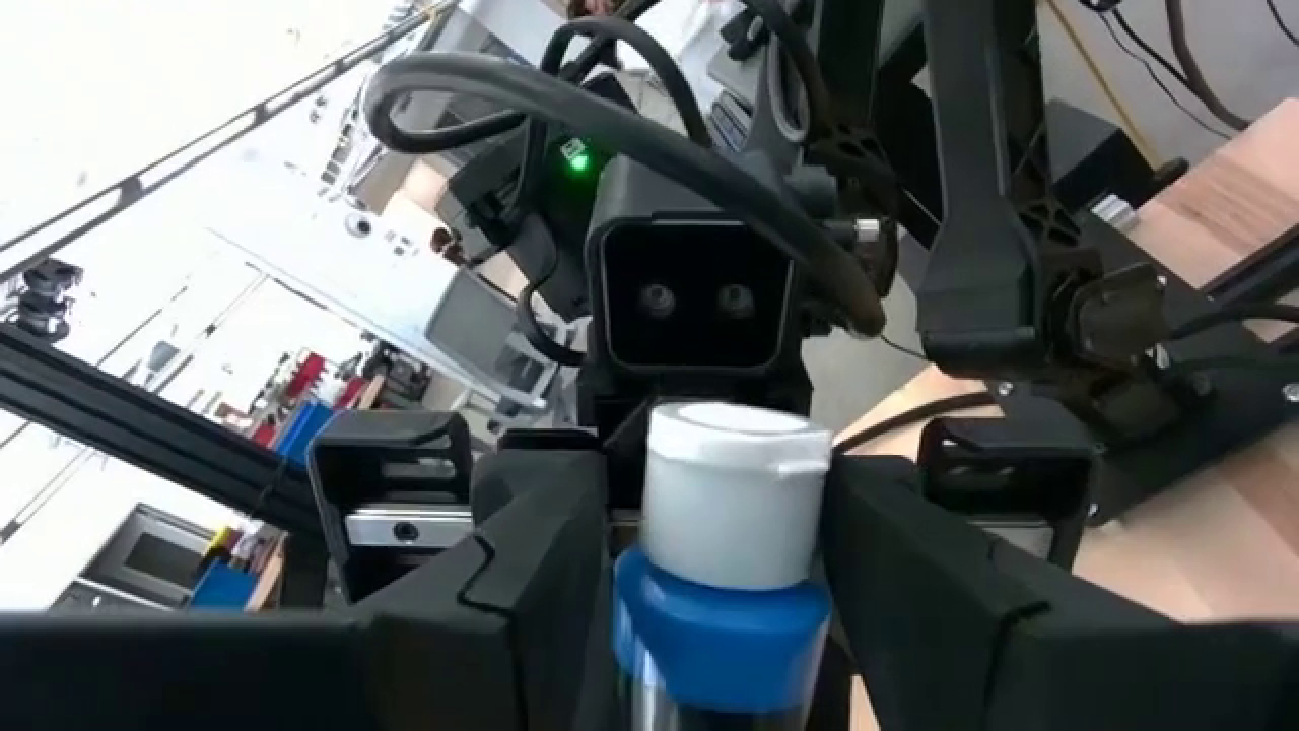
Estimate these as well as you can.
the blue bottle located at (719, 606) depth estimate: 4 inches.
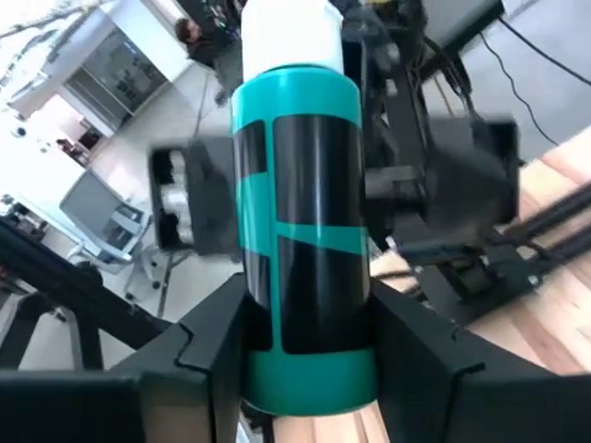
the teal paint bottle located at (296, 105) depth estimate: 4 inches.
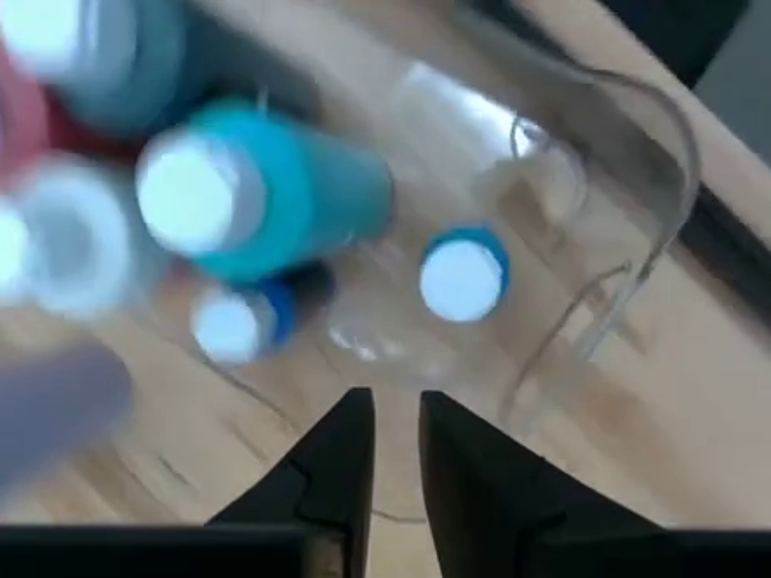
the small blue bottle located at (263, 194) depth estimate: 6 inches.
